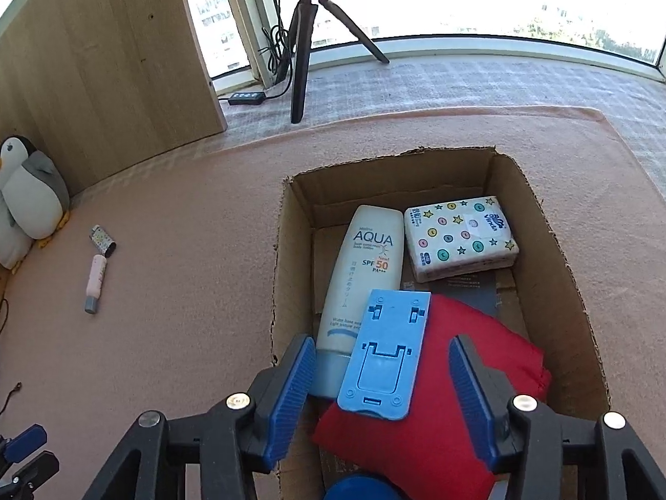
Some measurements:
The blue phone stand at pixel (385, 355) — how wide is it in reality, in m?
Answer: About 0.035 m, judging by the image.
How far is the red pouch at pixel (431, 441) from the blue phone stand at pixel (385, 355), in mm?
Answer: That's roughly 51 mm.
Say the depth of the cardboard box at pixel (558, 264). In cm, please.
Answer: Maybe 17.0 cm.
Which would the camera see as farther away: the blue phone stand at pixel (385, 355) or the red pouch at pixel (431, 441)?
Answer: Looks like the blue phone stand.
